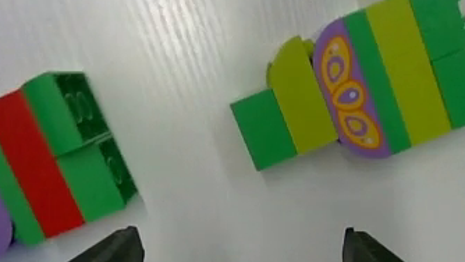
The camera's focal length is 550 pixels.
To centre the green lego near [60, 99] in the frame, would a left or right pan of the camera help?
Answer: left
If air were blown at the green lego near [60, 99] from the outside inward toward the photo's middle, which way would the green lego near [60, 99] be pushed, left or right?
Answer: right
